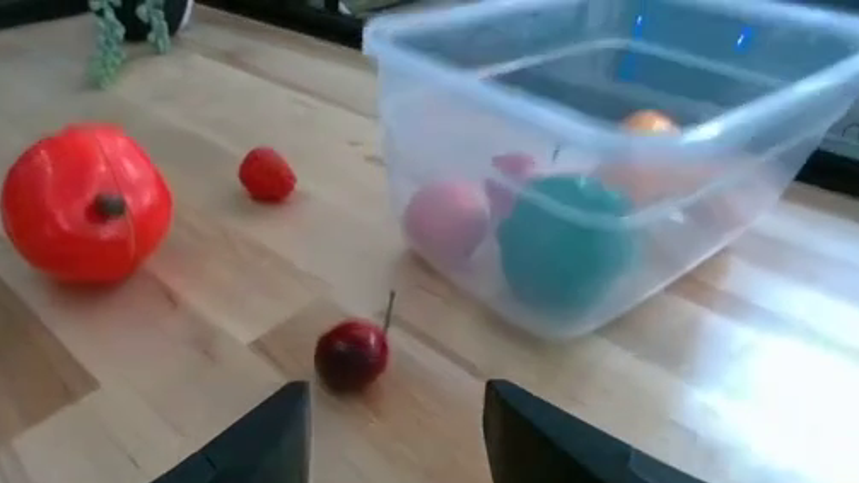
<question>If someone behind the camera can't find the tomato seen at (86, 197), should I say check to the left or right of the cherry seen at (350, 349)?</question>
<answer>left</answer>
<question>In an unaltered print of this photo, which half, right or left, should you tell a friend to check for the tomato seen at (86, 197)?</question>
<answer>left</answer>
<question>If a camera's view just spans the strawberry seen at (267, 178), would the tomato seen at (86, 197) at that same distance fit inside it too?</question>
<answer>no</answer>
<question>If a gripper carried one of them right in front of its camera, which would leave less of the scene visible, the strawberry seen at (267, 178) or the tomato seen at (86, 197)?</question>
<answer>the tomato</answer>
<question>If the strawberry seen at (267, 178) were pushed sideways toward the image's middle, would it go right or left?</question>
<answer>right</answer>
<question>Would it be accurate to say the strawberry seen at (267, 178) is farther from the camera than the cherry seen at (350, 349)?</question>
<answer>yes</answer>
